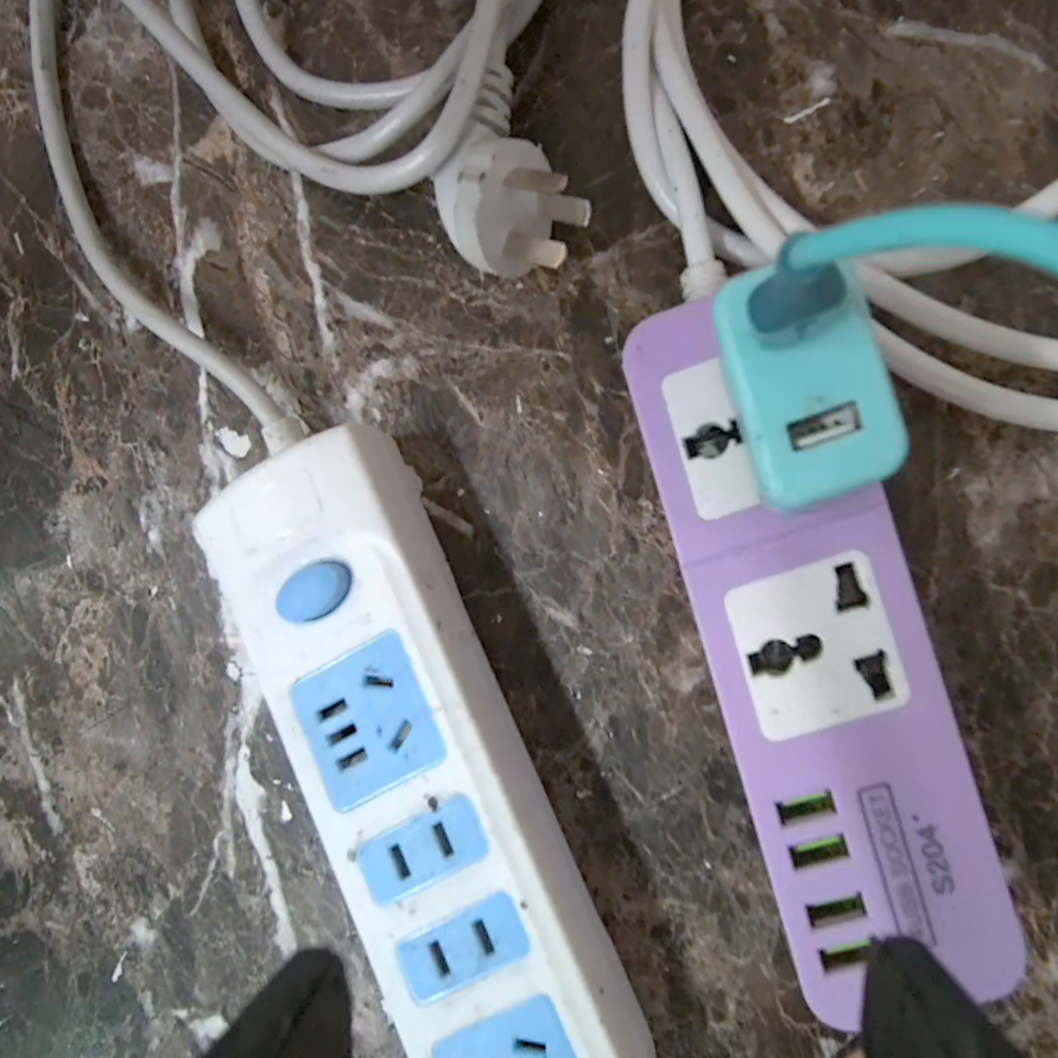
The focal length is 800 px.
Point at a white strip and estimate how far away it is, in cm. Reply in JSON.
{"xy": [333, 515], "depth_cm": 20.4}
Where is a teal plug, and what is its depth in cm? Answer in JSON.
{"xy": [813, 405], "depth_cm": 13.9}
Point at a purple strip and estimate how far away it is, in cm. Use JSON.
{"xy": [948, 812], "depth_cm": 17.4}
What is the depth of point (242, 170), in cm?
24.6
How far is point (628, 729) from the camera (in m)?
0.218
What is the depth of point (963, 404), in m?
0.193
